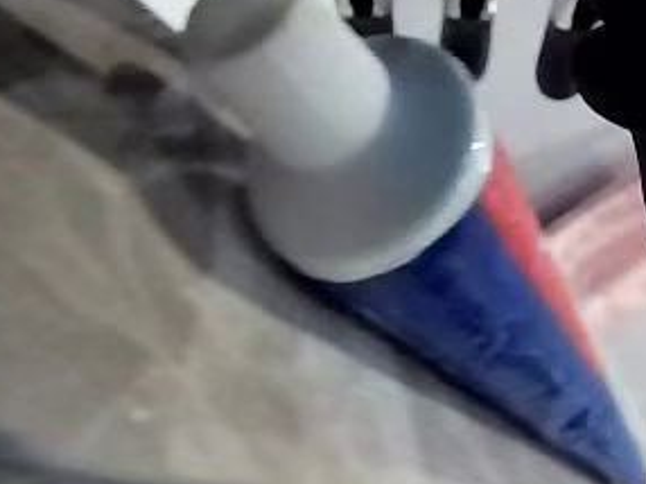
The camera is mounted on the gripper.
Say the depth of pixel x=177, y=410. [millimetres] Depth: 66 mm.
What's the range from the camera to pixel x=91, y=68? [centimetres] The camera is 8.3 cm from pixel x=91, y=68.
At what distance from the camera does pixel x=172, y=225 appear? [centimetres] About 7.8 cm from the camera.
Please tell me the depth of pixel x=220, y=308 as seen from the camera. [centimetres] That's 7.8 cm.
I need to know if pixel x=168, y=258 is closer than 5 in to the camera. yes
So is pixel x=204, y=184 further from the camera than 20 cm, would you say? no
